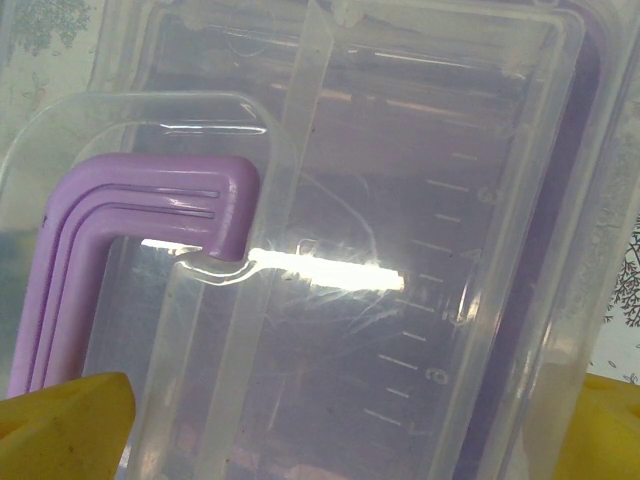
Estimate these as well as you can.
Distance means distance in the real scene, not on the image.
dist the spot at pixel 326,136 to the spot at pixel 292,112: 23 mm
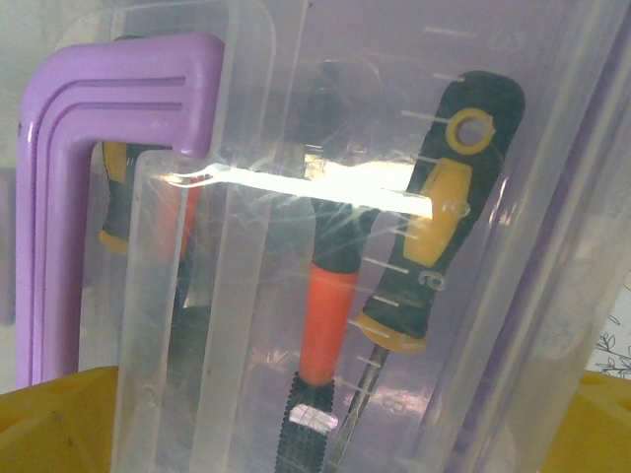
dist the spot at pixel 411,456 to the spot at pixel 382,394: 15 mm
